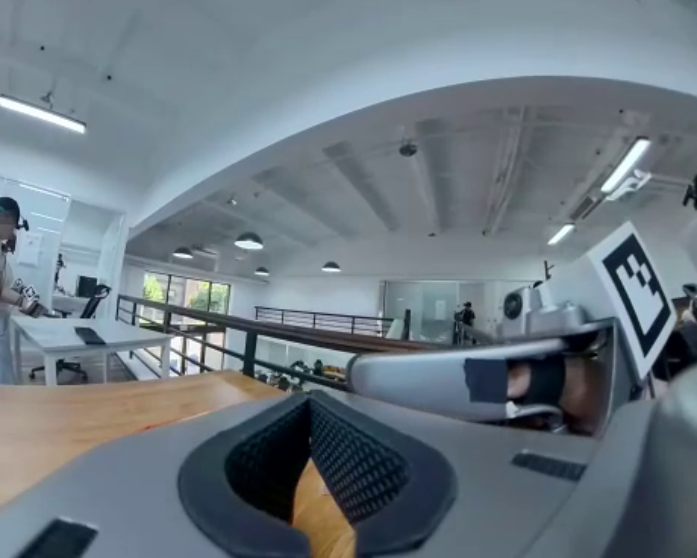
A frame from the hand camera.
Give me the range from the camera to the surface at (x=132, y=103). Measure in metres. 1.751 metres
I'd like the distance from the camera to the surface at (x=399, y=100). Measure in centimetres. 99.5 centimetres
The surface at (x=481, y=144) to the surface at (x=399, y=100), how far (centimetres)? 285.8 centimetres
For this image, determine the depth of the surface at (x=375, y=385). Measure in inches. 4.0 inches
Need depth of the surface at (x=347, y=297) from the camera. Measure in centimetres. 620.1 centimetres
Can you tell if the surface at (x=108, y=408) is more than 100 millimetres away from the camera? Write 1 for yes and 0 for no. 1
